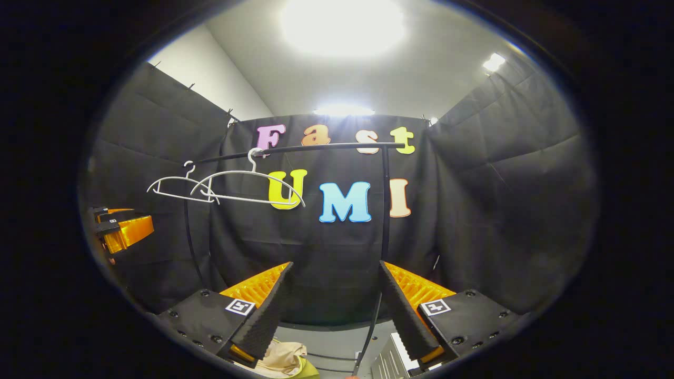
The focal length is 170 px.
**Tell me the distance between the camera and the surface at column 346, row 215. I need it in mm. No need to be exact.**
1081

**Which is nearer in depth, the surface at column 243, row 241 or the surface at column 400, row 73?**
surface at column 243, row 241

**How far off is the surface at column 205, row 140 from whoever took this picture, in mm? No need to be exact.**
980

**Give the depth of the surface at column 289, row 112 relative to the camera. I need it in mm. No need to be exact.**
3032

